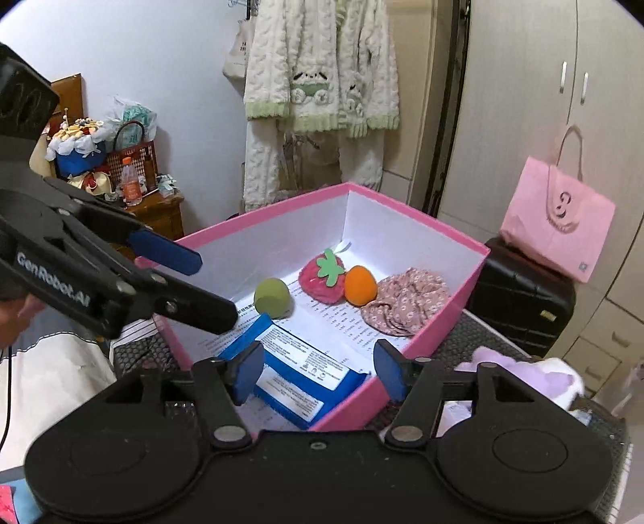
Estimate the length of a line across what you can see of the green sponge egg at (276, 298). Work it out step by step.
Physical span ≈ 4.3 cm
Edge pixels: (253, 298), (293, 298)
Apparent span = 293 - 253 = 40 px
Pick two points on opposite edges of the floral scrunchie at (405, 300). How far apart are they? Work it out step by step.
Physical span ≈ 9.0 cm
Edge pixels: (377, 330), (432, 271)
Apparent span = sqrt((432 - 377)^2 + (330 - 271)^2) = 81 px
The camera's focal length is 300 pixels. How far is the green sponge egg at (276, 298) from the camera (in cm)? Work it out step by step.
Distance from the camera = focal length * physical span / apparent span = 300 * 4.3 / 40 = 32.2 cm
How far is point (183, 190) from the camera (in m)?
1.30
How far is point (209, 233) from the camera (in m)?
0.27
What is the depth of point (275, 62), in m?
0.66
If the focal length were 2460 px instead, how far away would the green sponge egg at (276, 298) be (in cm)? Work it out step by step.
Distance from the camera = focal length * physical span / apparent span = 2460 * 4.3 / 40 = 264.4 cm
